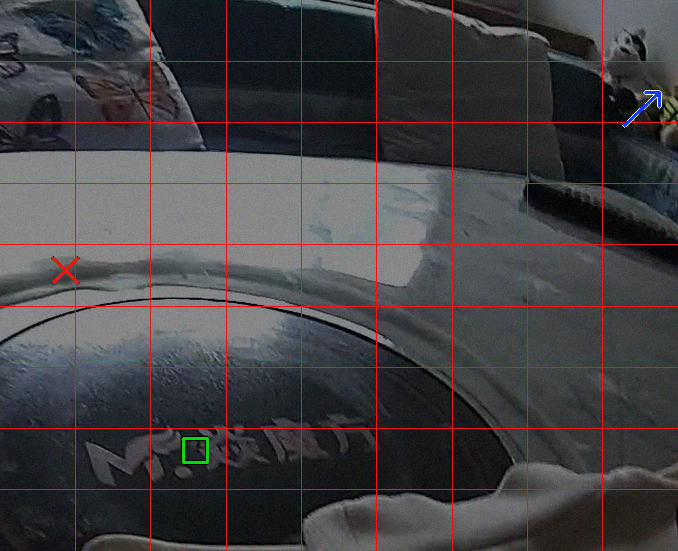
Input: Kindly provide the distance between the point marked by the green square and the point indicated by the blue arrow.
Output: About 257 centimetres, straight-line.
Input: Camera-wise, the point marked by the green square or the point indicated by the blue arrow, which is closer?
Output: The point marked by the green square is closest.
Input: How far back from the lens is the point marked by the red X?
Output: Somewhere near 36 centimetres.
